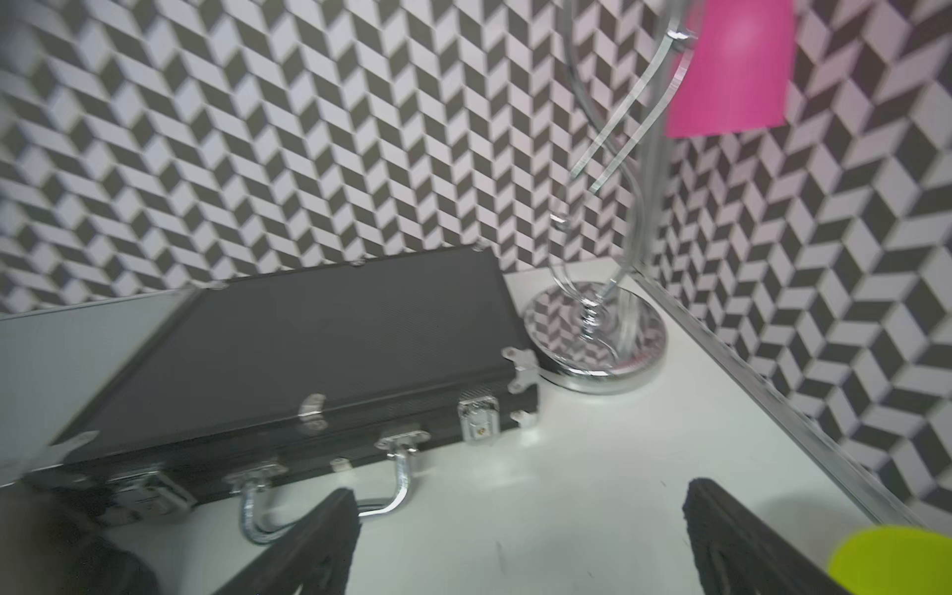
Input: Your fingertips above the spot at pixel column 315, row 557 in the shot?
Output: Yes.
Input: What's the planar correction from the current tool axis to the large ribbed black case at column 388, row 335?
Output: Go 8.7 cm left and 7.0 cm down.
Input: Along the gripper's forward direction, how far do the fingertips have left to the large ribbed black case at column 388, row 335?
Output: 19.4 cm along the approach axis.
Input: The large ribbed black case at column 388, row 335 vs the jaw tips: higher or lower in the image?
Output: In the image, the large ribbed black case at column 388, row 335 appears higher than the jaw tips.
